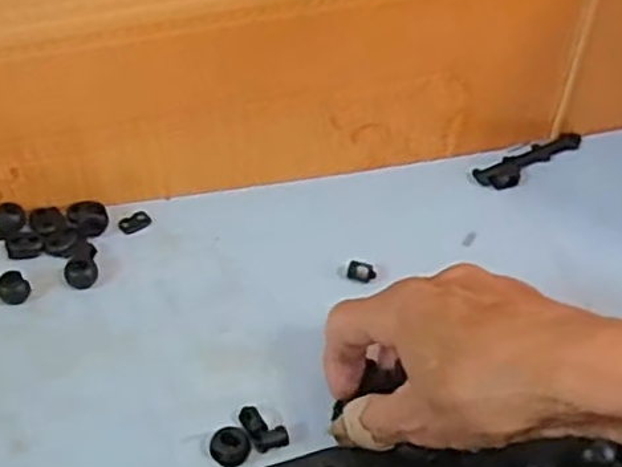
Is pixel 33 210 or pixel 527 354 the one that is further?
pixel 33 210

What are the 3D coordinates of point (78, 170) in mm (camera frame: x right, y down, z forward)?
(-131, -36, 454)

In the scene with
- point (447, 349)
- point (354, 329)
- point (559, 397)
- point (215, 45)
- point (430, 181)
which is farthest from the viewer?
point (430, 181)

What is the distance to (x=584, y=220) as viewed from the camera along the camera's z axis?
481mm

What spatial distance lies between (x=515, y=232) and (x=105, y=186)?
0.231 metres

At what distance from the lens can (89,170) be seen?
45.7cm

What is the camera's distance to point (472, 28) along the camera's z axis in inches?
18.00

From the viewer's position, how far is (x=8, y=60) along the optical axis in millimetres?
396

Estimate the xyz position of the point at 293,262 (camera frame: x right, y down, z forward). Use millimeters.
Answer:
(-10, 16, 446)

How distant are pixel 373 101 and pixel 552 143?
0.395ft

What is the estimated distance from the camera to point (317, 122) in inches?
18.65

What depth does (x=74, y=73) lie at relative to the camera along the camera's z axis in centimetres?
41.1

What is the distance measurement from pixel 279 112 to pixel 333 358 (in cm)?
15.5

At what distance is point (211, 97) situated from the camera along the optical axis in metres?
0.444

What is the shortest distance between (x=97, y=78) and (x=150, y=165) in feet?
0.215

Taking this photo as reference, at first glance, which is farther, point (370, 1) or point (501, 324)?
point (370, 1)

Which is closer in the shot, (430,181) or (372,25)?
(372,25)

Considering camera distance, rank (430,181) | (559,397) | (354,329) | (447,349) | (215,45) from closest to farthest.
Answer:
(559,397), (447,349), (354,329), (215,45), (430,181)

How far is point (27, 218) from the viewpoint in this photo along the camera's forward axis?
0.453 meters

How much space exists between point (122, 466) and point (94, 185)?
0.179 meters

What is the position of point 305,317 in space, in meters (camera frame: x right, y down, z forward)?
(-0.003, 0.044, 0.422)

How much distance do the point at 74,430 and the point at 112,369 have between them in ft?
0.121

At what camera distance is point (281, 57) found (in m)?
0.438
